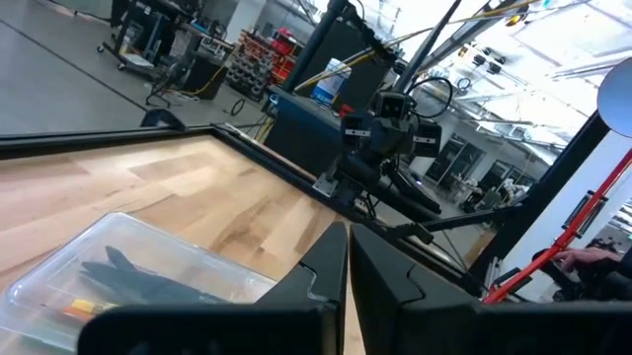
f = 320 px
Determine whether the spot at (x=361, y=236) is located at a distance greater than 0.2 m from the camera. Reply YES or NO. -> NO
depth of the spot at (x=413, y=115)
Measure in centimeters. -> ~61.2 cm
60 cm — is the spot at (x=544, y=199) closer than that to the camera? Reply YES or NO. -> NO
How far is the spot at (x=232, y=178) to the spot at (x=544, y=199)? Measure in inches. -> ~29.1 in
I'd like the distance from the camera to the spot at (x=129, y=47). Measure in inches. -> ~147.7 in
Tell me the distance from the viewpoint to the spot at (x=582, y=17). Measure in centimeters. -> ~356.8 cm
